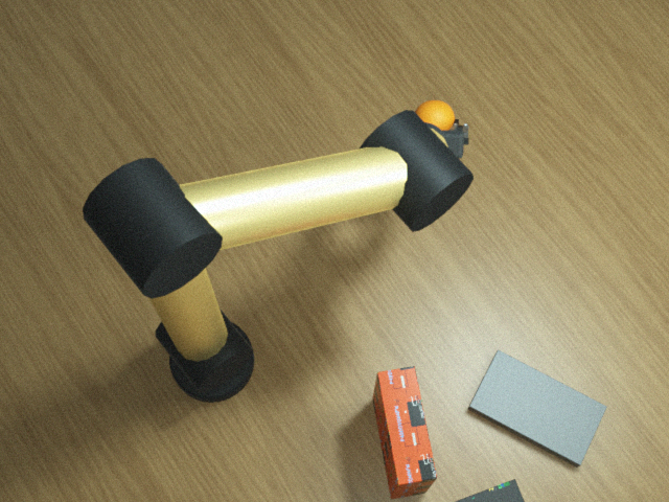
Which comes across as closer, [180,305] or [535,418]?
[180,305]

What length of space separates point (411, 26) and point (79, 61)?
0.639 meters

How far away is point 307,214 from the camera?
1130mm

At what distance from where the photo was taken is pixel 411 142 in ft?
3.915

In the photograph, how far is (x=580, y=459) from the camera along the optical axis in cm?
156.7

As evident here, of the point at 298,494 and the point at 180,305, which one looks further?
the point at 298,494

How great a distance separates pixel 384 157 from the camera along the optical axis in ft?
3.873

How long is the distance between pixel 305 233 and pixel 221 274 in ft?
0.547

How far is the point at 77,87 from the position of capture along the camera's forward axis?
183.5 cm

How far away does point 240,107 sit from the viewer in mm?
1821

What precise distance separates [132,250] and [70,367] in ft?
2.261

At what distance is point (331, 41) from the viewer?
1.872m

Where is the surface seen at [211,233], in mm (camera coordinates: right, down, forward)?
(-132, -19, 1047)

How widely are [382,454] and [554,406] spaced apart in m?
0.298

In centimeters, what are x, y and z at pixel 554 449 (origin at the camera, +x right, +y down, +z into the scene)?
(36.0, 32.4, 157.3)

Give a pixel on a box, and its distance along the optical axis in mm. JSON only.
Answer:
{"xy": [404, 433], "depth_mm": 1414}

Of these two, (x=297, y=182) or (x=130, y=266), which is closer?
(x=130, y=266)

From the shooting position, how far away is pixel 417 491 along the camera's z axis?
1517 mm
